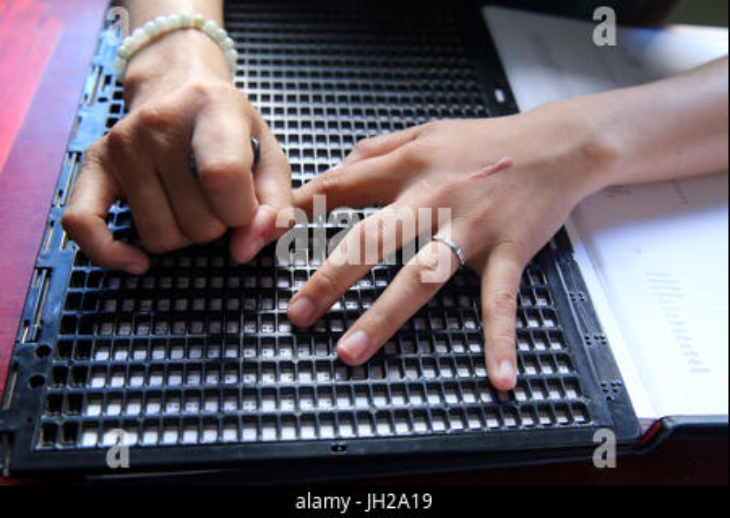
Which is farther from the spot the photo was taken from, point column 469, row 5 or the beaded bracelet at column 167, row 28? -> Point column 469, row 5.
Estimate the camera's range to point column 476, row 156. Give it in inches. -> 15.9 in.
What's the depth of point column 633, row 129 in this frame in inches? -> 16.9 in.
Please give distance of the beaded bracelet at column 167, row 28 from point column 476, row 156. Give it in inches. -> 7.1 in.
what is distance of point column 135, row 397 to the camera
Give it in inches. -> 12.9 in.
